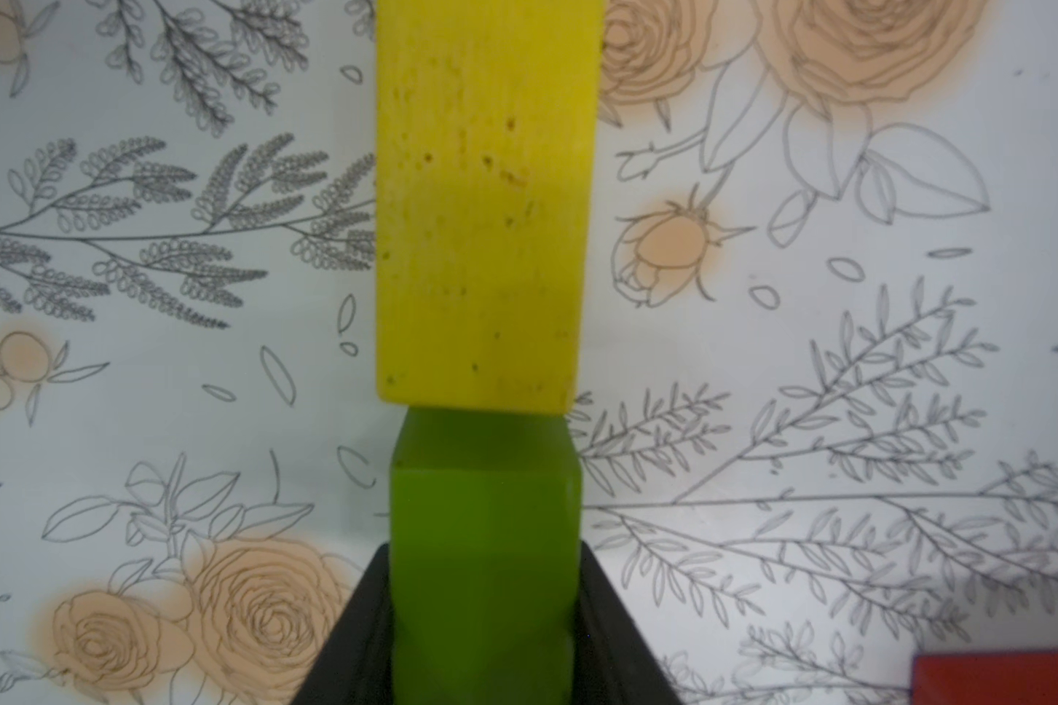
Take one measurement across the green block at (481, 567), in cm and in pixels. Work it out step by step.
Real span ~ 3.0 cm
Edge pixels: (389, 567), (578, 569)
Apparent span = sqrt((578 - 389)**2 + (569 - 567)**2) = 189 px
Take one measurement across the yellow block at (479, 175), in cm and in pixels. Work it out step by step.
Real span ~ 2.9 cm
Edge pixels: (377, 174), (591, 177)
Apparent span = sqrt((591 - 377)**2 + (177 - 174)**2) = 214 px
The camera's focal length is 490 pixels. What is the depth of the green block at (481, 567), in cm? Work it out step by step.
Depth = focal length * real span / apparent span = 490 * 3.0 / 189 = 7.8 cm
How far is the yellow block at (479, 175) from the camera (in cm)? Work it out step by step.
Depth = focal length * real span / apparent span = 490 * 2.9 / 214 = 6.6 cm
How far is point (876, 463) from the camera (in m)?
0.101
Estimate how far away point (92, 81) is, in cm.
9.5
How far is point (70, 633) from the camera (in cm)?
11.8
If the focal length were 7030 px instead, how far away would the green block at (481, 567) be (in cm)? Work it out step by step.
Depth = focal length * real span / apparent span = 7030 * 3.0 / 189 = 111.6 cm
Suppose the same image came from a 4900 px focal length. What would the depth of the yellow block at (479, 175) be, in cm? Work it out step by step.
Depth = focal length * real span / apparent span = 4900 * 2.9 / 214 = 66.4 cm
